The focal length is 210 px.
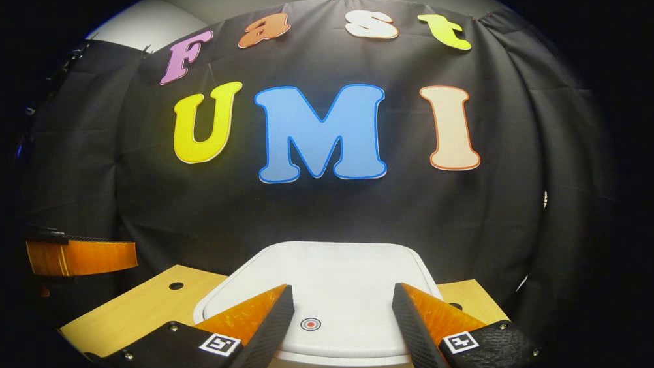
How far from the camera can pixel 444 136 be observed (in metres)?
0.485

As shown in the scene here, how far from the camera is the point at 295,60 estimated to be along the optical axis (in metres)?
0.512

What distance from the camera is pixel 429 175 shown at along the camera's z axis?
495 millimetres

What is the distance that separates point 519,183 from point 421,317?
0.667 meters

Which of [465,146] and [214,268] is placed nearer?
[465,146]

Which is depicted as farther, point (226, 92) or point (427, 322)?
point (226, 92)

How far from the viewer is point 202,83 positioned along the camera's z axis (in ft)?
1.797

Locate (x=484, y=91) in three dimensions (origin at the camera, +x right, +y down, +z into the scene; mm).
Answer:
(477, -356, 455)

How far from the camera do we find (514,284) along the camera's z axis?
1.490 ft

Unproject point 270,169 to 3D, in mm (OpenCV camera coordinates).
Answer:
(-145, -43, 525)

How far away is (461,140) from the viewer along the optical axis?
1.573 feet

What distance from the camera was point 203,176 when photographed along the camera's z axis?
0.548 metres

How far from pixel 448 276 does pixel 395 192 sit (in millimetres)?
357

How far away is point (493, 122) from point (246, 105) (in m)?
0.725

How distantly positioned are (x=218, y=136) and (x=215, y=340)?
0.597 metres

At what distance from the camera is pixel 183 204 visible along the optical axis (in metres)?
0.564

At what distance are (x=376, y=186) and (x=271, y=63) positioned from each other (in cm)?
51.9

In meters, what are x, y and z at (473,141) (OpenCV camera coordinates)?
(0.406, -0.151, 0.474)

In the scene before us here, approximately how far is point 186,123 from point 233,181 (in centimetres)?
30.8

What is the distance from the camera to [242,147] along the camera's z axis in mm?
532
